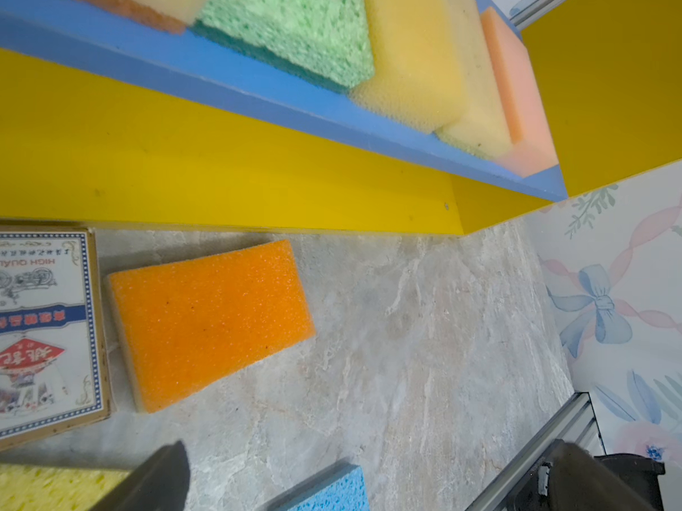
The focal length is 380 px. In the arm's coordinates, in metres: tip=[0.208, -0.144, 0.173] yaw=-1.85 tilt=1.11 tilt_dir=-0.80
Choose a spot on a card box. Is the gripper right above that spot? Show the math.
Card box: at (11, 345)
Spot straight below the gripper: (141, 449)
Gap right in the image ≈ -0.065 m
Gap up in the image ≈ 0.040 m
Image right, in the arm's axes = (cos(yaw), sin(yaw)) = (cos(-1.85), sin(-1.85)) = (-0.276, -0.961)
Image up, in the arm's axes = (-sin(yaw), cos(yaw)) = (0.961, -0.276)
Move = gap right × image right + gap up × image up = -0.065 × (-0.276, -0.961) + 0.040 × (0.961, -0.276) = (0.056, 0.051) m
Goal = tip + move = (0.208, -0.144) + (0.056, 0.051) = (0.264, -0.093) m
Length of the move = √(0.056² + 0.051²) = 0.076 m
Lined up (within 0.02 m)? 0.076 ≥ 0.02, so no
